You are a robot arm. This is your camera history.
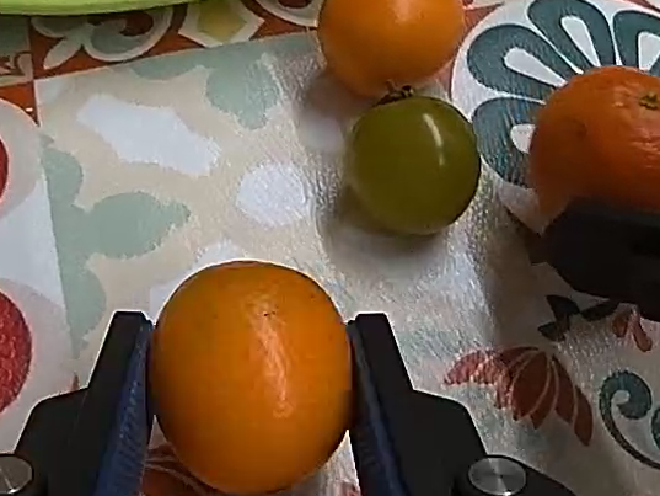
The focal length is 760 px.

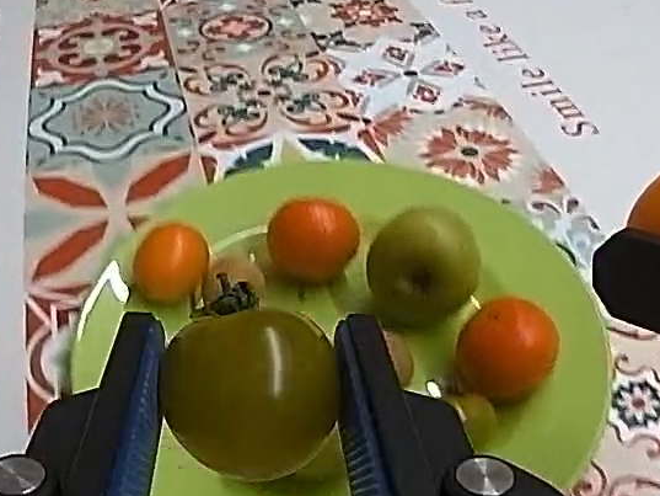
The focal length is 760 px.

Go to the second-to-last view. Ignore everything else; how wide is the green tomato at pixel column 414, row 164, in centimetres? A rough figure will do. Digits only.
3
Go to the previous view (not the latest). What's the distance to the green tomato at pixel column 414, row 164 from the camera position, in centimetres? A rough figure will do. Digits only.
15
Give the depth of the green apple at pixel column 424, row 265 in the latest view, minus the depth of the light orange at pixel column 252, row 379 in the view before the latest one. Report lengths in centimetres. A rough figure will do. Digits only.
20
